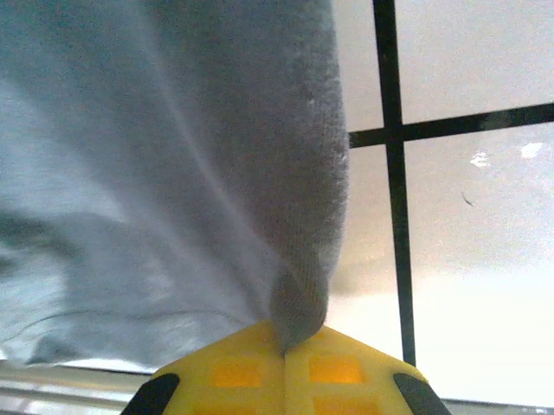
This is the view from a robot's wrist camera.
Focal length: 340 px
Operator: Of the two, pixel (428, 14) and pixel (300, 208), which is closest to the camera?
Robot: pixel (428, 14)
Operator: Camera distance of pixel (471, 73)? (Unit: centimeters) Just the number.
Robot: 6.7
Operator: From the camera, how far is pixel (21, 16)? (Unit: centimeters) Just the number.
Robot: 7.6
Operator: Give me the depth of pixel (539, 201). (Unit: centimeters) Just the number.
Robot: 7.6
Operator: From where this photo was taken, how far away is pixel (251, 142)? (Unit: centimeters) Just the number.
Robot: 8.0
